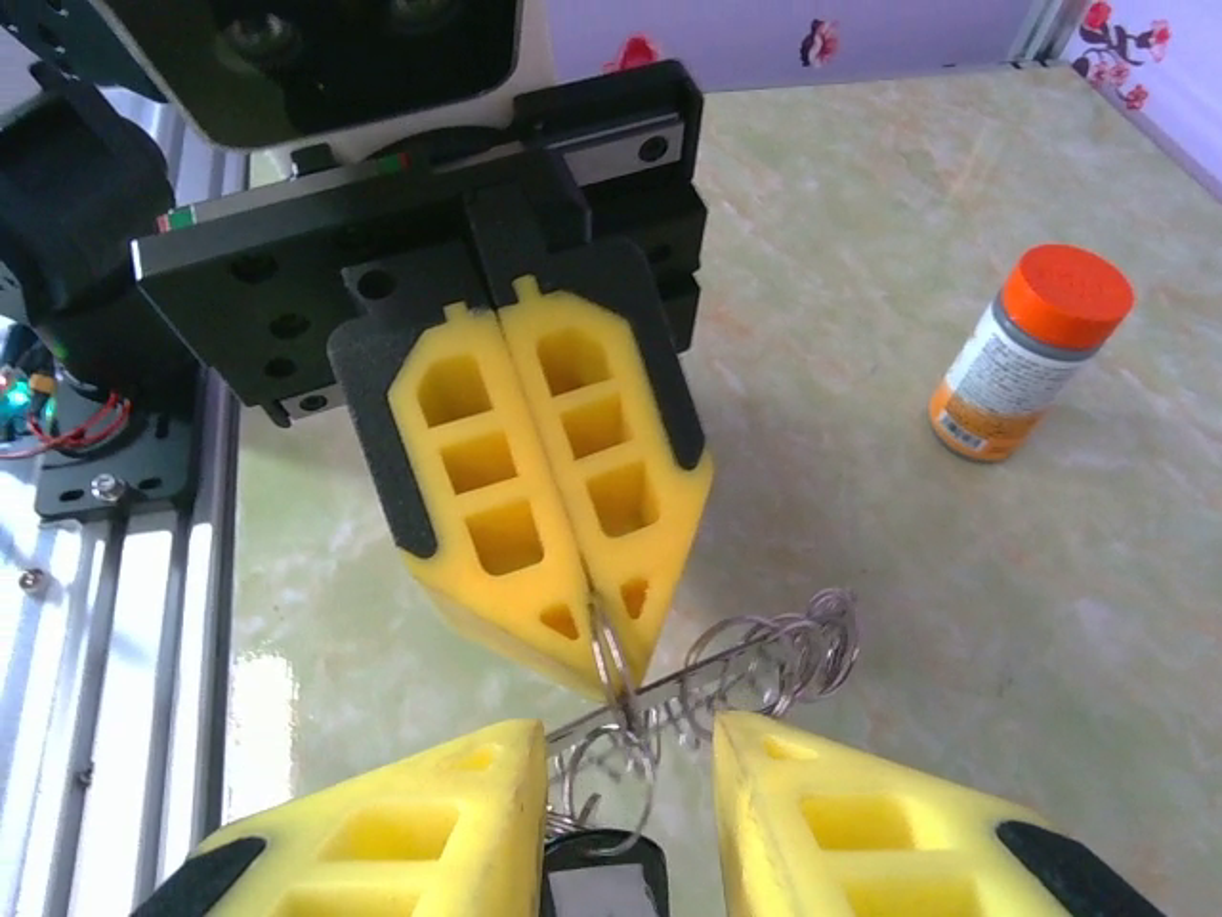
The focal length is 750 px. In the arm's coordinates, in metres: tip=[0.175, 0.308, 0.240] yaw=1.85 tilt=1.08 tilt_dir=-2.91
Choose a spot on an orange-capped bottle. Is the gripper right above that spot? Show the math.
Orange-capped bottle: pixel (1022, 352)
Where the gripper would land: below the picture
Gap right in the picture ≈ 0.197 m
Gap up in the picture ≈ 0.216 m
Picture right, in the arm's axes = (cos(yaw), sin(yaw)) = (cos(1.85), sin(1.85)) = (-0.276, 0.961)
Picture up, in the arm's axes = (-sin(yaw), cos(yaw)) = (-0.961, -0.276)
Move = gap right × picture right + gap up × picture up = 0.197 × (-0.276, 0.961) + 0.216 × (-0.961, -0.276) = (-0.262, 0.130) m
New position = tip + move = (0.175, 0.308) + (-0.262, 0.130) = (-0.087, 0.438) m
Distance to move = √((-0.262)² + 0.130²) = 0.292 m
Lined up (within 0.02 m)? 0.292 ≥ 0.02, so no
